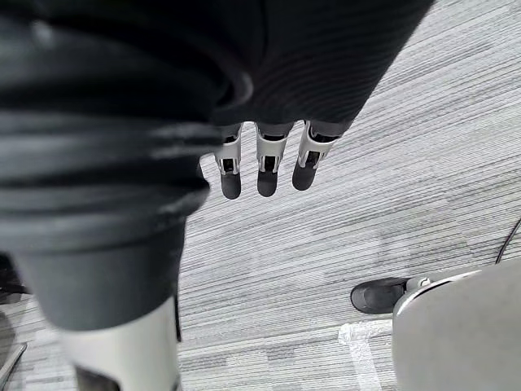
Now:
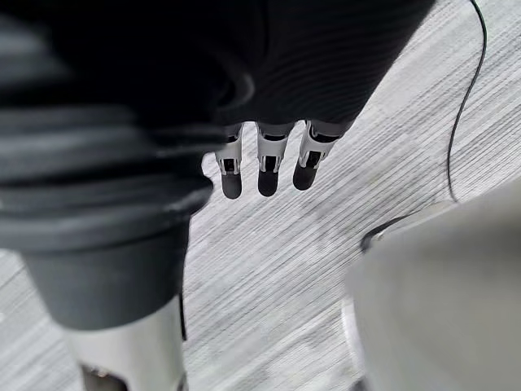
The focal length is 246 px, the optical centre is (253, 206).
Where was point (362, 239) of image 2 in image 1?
[353, 287]
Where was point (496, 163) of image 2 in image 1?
out of view
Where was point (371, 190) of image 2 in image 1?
[382, 245]
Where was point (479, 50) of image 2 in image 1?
out of view
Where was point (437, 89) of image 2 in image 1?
[499, 166]
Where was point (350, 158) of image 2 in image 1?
[374, 206]
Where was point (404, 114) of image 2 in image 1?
[450, 181]
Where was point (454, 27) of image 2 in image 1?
out of view
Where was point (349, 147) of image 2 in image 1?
[377, 195]
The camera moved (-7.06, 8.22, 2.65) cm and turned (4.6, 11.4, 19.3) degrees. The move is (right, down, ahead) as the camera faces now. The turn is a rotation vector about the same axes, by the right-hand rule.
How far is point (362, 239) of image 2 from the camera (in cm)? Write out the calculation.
Match in image 1: (353, 287)
Lens distortion: small
Corrected for the turn = (353, 287) rotated by (-4.6, -11.4, -19.3) degrees = (325, 274)
Disparity in x = 325 - 362 = -37 px
Pixels from centre = 325 - 253 = 72 px
Depth = (focal length * move right - pixels from centre * move ahead) / disparity = (246 * (-7.06) - 72 * 2.65) / (-37) = (-1736.76 - 190.8) / (-37) = -1927.56 / (-37) = 52.1 cm
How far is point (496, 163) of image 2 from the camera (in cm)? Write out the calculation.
Match in image 1: out of view, so can't triangulate
Depth: about 47.5 cm
